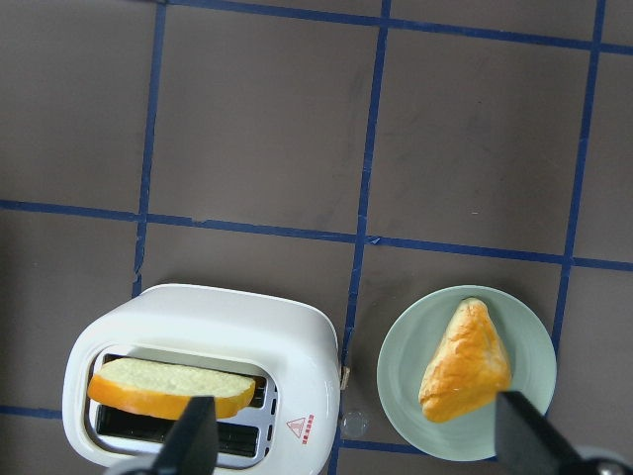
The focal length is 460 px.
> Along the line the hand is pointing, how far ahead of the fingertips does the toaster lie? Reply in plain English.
To be level with the toaster, the gripper must still advance 8.3 in.
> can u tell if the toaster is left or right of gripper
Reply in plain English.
For alignment with the toaster, the direction of travel is left.
